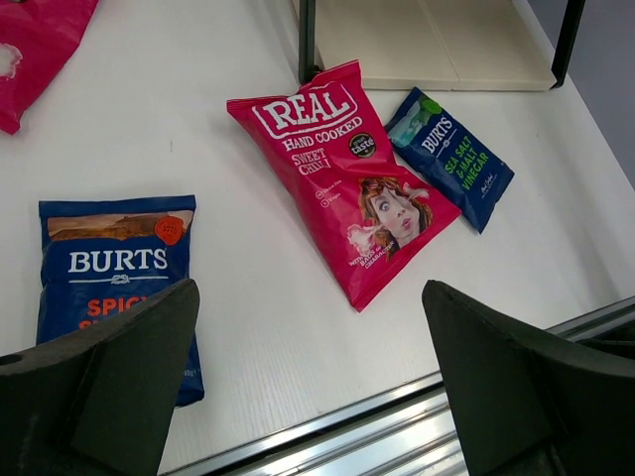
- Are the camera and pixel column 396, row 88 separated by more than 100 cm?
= no
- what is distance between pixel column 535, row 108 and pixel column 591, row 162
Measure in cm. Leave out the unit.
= 13.8
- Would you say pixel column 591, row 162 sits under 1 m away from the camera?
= yes
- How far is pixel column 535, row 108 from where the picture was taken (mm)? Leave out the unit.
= 677
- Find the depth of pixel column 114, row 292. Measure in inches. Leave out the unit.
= 12.7
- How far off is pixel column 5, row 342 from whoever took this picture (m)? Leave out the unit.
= 0.316
